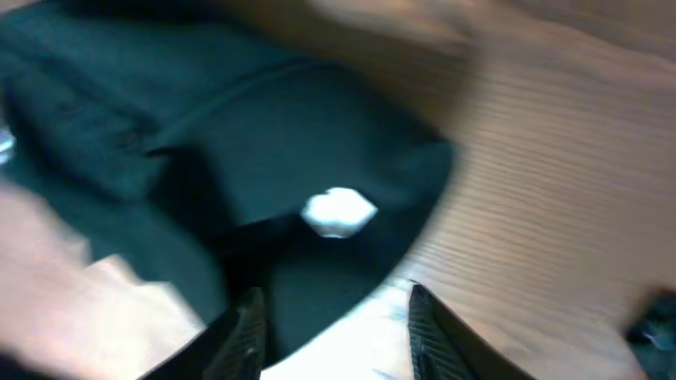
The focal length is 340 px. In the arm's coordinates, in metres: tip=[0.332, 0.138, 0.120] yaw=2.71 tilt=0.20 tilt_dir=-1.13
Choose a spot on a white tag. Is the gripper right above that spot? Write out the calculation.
White tag: pixel (338, 210)
Going straight down, the gripper lands at: (367, 182)
Offset right in the picture ≈ -0.017 m
Offset up in the picture ≈ -0.016 m
Picture right, in the arm's axes = (cos(yaw), sin(yaw)) = (cos(2.71), sin(2.71)) = (-0.908, 0.418)
Picture up, in the arm's axes = (-sin(yaw), cos(yaw)) = (-0.418, -0.908)
Move = offset right × picture right + offset up × picture up = -0.017 × (-0.908, 0.418) + (-0.016) × (-0.418, -0.908) = (0.022, 0.007) m
Target = tip + move = (0.332, 0.138) + (0.022, 0.007) = (0.354, 0.145) m
Distance to move = √(0.022² + 0.007²) = 0.023 m
Lined up (within 0.02 m)? 0.023 ≥ 0.02, so no
